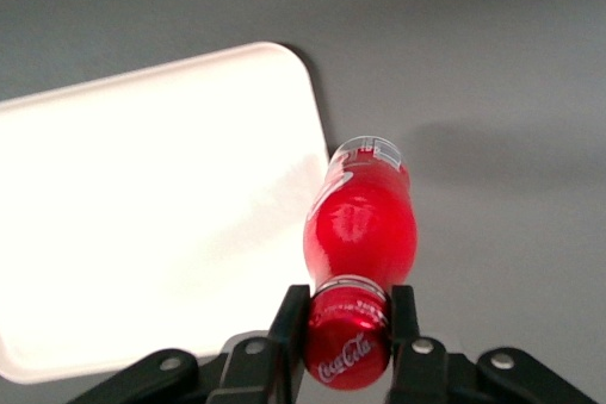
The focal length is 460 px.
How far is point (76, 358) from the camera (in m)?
0.444
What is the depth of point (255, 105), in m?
0.382
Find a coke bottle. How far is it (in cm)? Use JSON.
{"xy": [360, 231], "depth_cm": 16.9}
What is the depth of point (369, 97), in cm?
37.8
